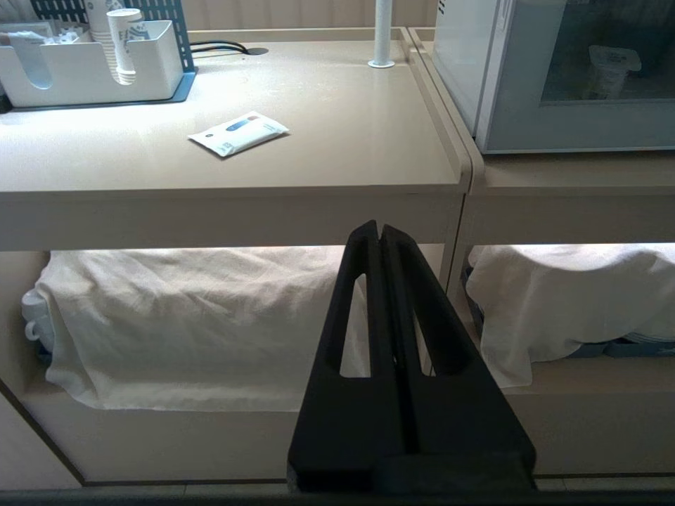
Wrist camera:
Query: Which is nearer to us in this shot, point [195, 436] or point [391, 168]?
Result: Point [391, 168]
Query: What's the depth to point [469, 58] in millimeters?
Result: Approximately 668 millimetres
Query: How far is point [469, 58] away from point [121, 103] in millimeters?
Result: Approximately 597 millimetres
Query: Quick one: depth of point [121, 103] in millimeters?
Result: Approximately 818 millimetres
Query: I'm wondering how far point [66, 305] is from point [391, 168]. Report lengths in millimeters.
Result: Approximately 703 millimetres
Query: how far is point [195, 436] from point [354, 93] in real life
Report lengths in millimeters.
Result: Approximately 792 millimetres
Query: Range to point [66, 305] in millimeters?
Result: Approximately 901 millimetres
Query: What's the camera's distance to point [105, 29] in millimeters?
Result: Approximately 783 millimetres
